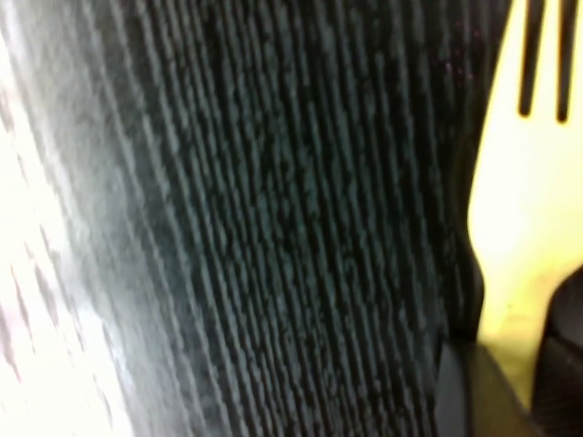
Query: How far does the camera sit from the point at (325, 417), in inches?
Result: 3.4
